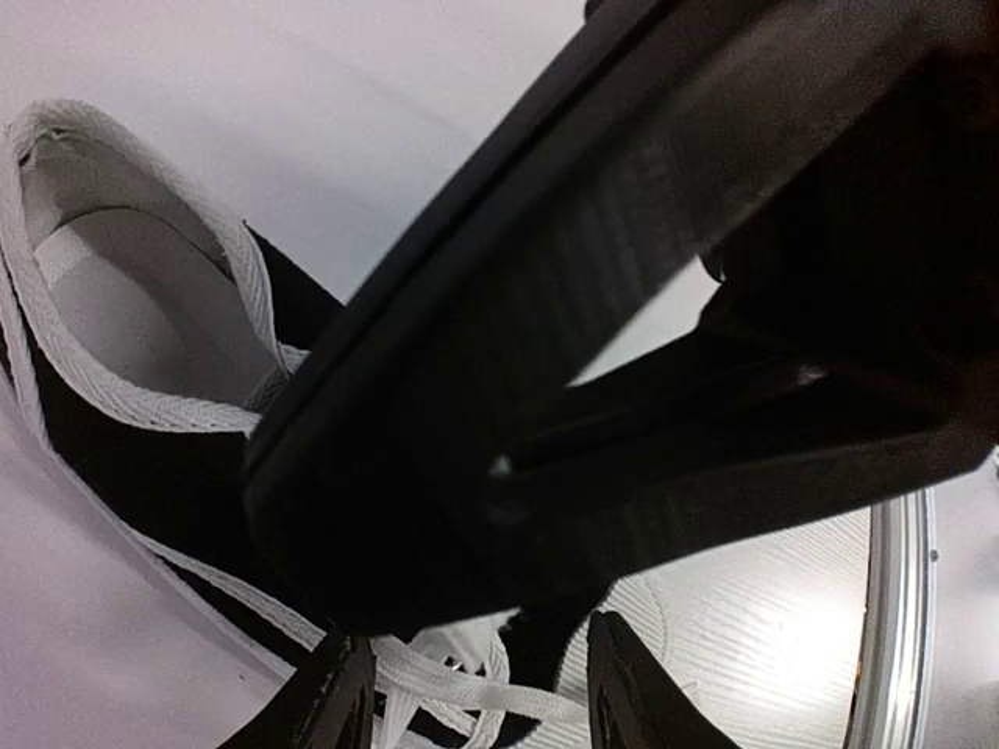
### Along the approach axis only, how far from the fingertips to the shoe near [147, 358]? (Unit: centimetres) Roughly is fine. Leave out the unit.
5

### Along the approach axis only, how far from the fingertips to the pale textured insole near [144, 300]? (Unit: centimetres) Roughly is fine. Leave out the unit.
6

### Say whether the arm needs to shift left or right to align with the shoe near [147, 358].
left

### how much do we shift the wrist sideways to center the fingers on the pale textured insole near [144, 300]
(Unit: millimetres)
left by 93

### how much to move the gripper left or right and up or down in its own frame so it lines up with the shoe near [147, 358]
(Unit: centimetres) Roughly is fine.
left by 9, up by 4

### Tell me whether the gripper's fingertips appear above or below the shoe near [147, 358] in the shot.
below

